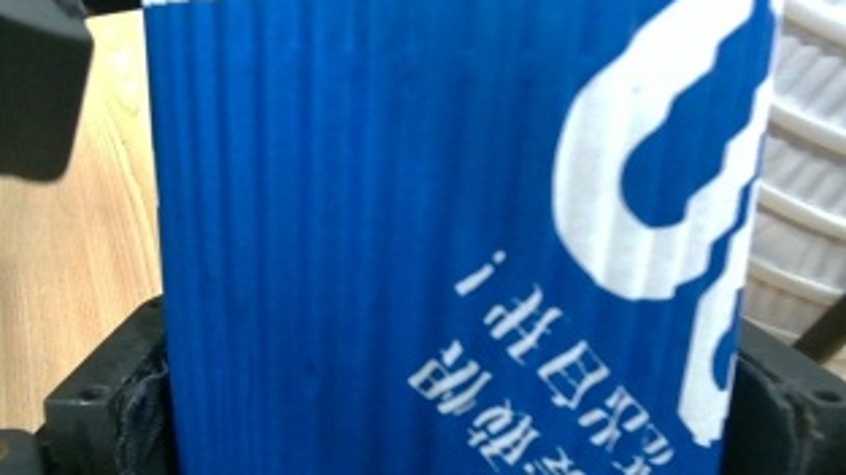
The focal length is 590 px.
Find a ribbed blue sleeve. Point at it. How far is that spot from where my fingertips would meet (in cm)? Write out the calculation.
Where the fingertips would meet: at (418, 317), depth ≈ 11.2 cm
Ribbed blue sleeve: at (409, 268), depth ≈ 4.7 cm
Ahead = object depth − fingertip depth = 4.7 − 11.2 = -6.5 cm
Right of the fingertips ≈ -0.6 cm
Down from the fingertips ≈ -0.8 cm
Straight-line distance = √(ahead² + right² + down²) = √((-6.5)² + (-0.6)² + (-0.8)²) = 6.6 cm
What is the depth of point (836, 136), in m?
0.095
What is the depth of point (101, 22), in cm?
41.0
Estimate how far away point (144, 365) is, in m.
0.073
